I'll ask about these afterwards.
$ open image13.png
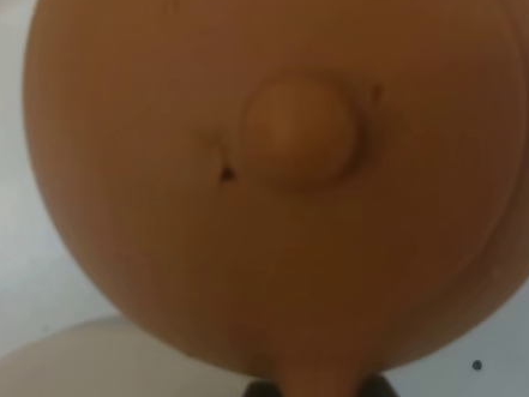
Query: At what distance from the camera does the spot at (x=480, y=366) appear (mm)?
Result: 207
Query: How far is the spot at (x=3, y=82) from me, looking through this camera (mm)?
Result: 201
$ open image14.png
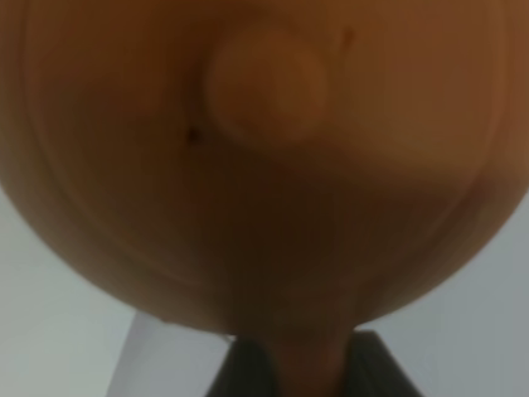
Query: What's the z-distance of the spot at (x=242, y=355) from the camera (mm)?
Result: 108
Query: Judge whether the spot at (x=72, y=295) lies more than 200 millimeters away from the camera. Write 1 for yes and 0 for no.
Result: 1
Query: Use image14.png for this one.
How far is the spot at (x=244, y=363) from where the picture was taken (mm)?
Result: 105
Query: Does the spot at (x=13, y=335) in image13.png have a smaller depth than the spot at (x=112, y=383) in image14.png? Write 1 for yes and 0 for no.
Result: 1
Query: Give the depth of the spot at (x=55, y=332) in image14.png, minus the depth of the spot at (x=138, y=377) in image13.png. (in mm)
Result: 160
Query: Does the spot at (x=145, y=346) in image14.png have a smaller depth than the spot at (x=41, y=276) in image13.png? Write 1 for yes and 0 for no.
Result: 0
